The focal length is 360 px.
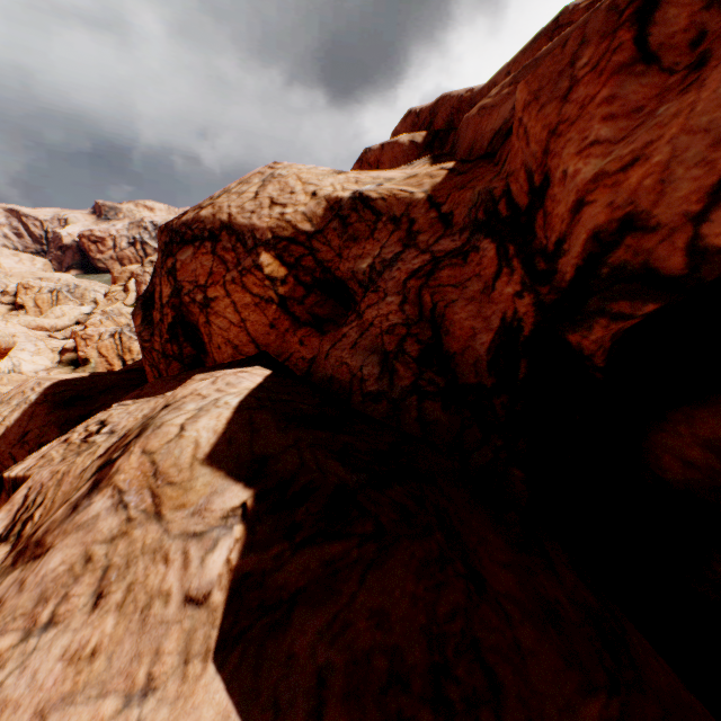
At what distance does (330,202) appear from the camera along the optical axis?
10.6 metres

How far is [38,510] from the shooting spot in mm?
7188

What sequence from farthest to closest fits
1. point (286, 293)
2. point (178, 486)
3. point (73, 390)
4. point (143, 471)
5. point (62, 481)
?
point (73, 390) → point (286, 293) → point (62, 481) → point (143, 471) → point (178, 486)

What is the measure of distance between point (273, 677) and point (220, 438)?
368cm

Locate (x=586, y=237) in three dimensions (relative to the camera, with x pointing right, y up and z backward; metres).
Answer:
(3.39, 1.85, -5.42)

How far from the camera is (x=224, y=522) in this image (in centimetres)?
516

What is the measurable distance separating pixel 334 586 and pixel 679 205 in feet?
21.3

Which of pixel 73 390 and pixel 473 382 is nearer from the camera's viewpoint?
pixel 473 382

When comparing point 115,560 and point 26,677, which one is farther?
point 115,560

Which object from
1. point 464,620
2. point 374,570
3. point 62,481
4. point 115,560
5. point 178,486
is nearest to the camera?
point 464,620

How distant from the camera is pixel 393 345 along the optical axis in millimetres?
8625

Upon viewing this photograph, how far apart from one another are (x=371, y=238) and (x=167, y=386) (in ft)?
26.1

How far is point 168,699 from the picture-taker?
146 inches

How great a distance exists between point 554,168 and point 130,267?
2670 inches

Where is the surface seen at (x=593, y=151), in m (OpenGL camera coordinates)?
(3.32, 2.99, -5.15)

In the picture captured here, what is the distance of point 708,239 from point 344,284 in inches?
298

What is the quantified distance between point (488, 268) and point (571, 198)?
220 centimetres

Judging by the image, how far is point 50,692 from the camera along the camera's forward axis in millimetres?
4000

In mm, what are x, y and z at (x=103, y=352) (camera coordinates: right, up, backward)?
(-30638, 1006, -42906)

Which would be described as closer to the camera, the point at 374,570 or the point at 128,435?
the point at 374,570

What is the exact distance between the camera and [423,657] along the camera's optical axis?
3762 mm

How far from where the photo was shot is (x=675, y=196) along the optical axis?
4664 mm

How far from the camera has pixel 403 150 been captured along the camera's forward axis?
19.9 meters
